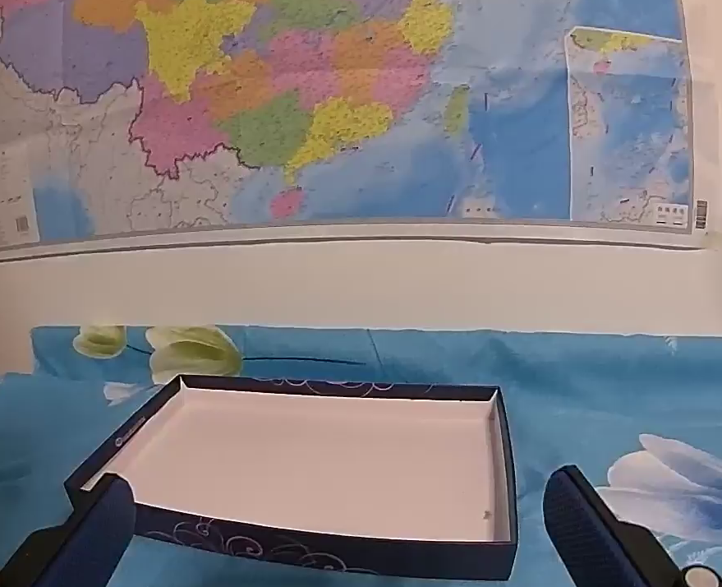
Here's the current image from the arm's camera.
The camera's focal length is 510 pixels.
**need distance pixel (244, 559) to pixel (449, 275)
Report lengths in mm.**
about 325 millimetres

**Camera-wise, pixel (449, 275) or pixel (525, 461), which is closer?**
pixel (525, 461)

**Which sits in front relative to the camera, pixel (314, 252) or pixel (244, 559)?**
pixel (244, 559)

**distance pixel (408, 330) and pixel (249, 71)
Report lengths in mm.**
about 311 millimetres

**Pixel (525, 461) is how far from pixel (314, 252) in mm?**
about 287 millimetres

**How far away from the viewer does pixel (249, 71) sit in mm?**
about 467 millimetres

